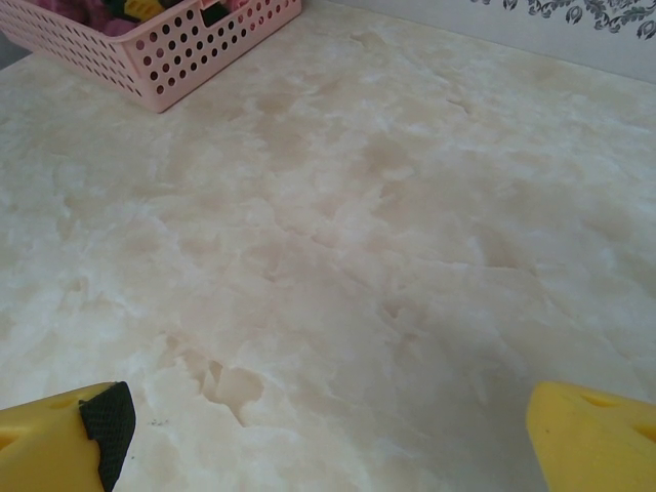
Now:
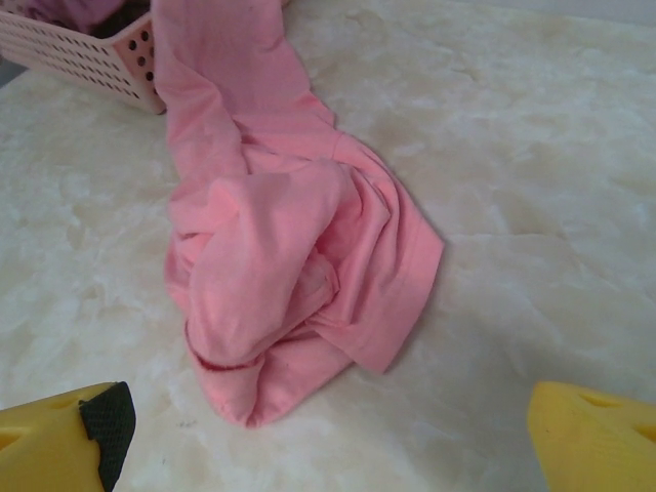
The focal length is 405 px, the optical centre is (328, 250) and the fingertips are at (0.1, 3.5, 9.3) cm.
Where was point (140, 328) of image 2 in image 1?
[122, 324]
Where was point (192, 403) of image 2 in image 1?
[165, 402]
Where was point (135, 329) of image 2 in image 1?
[117, 325]
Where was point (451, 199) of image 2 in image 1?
[434, 226]
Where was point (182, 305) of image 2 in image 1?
[165, 306]
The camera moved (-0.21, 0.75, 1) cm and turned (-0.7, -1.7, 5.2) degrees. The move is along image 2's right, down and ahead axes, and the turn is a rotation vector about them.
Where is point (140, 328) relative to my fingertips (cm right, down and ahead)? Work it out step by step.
Same point in image 1: (122, 324)
Lens distortion: small
Corrected for the turn = (122, 324) rotated by (0.7, 1.7, -5.2) degrees = (145, 335)
Disparity in y = 335 - 328 = 7 px, too small to triangulate
Depth by eye ≈ 26.6 cm
Right of the camera = (x - centre x) * depth / focal length = (140 - 328) * 26.6 / 405 = -12.3 cm
Down from the camera = (y - centre y) * depth / focal length = (328 - 250) * 26.6 / 405 = 5.1 cm
Offset = (right, down, depth) - fingertips = (-12.3, 5.1, 26.6) - (0.1, 3.5, 9.3) = (-12.4, 1.6, 17.3) cm
Between the fingers? no
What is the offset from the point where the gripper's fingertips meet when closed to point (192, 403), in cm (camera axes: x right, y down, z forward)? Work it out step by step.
Same point in image 1: (165, 402)
Lens distortion: small
Corrected for the turn = (165, 402) rotated by (0.7, 1.7, -5.2) degrees = (193, 408)
Disparity in y = 408 - 403 = 5 px, too small to triangulate
Depth by eye ≈ 23.3 cm
Right of the camera = (x - centre x) * depth / focal length = (192 - 328) * 23.3 / 405 = -7.8 cm
Down from the camera = (y - centre y) * depth / focal length = (403 - 250) * 23.3 / 405 = 8.8 cm
Offset = (right, down, depth) - fingertips = (-7.8, 8.8, 23.3) - (0.1, 3.5, 9.3) = (-7.9, 5.3, 14.0) cm
Between the fingers? no
